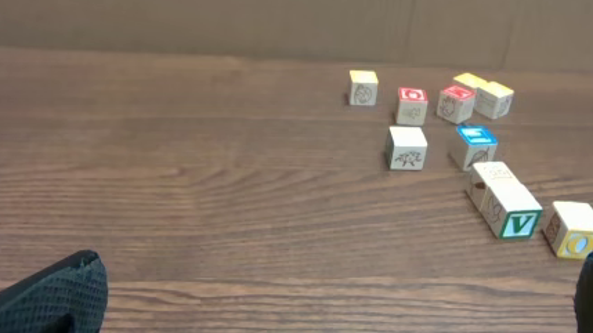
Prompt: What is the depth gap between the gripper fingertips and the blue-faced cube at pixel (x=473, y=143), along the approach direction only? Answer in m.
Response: roughly 0.284 m

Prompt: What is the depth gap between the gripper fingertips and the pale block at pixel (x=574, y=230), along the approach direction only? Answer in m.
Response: roughly 0.181 m

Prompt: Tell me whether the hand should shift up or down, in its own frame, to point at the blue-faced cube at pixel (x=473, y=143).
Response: down

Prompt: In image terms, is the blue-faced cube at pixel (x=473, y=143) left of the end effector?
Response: no

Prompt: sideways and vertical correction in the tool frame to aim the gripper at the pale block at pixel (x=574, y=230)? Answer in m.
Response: right: 0.171 m and down: 0.139 m

